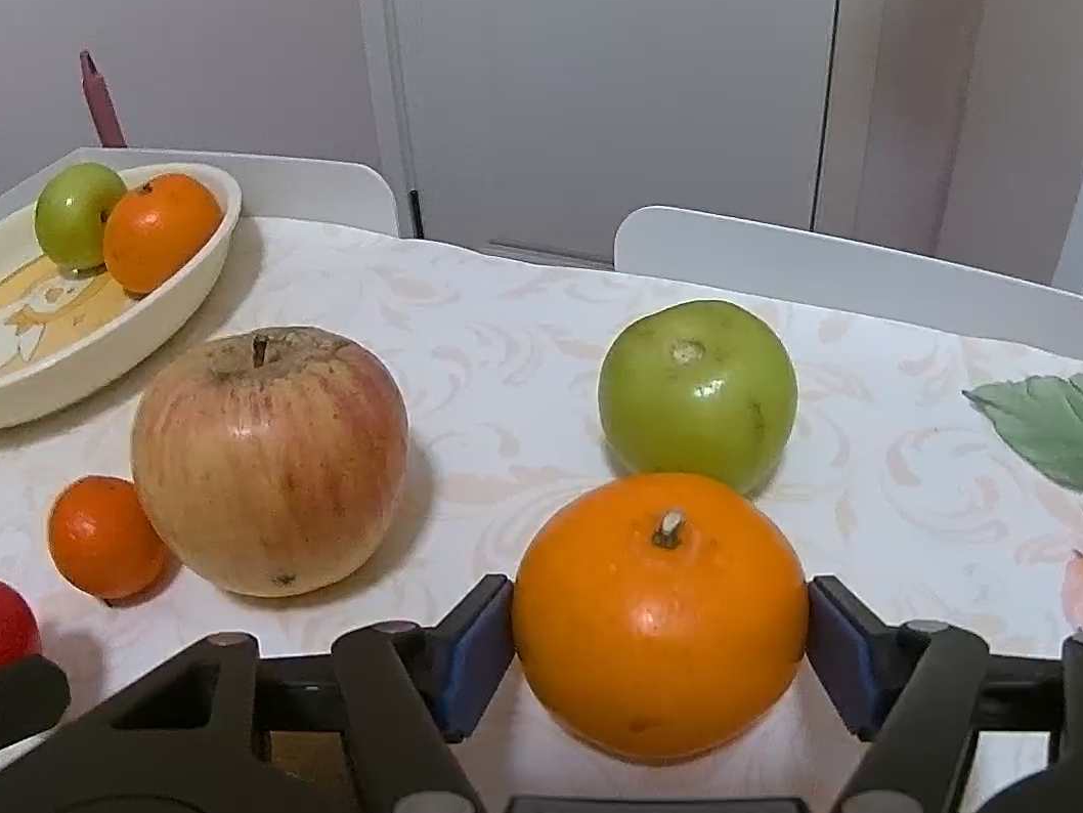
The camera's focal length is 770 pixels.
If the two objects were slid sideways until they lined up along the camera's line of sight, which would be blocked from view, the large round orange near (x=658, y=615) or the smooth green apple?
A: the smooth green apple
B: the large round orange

A: the smooth green apple

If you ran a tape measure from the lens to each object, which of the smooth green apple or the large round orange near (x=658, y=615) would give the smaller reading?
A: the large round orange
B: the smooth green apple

A: the large round orange

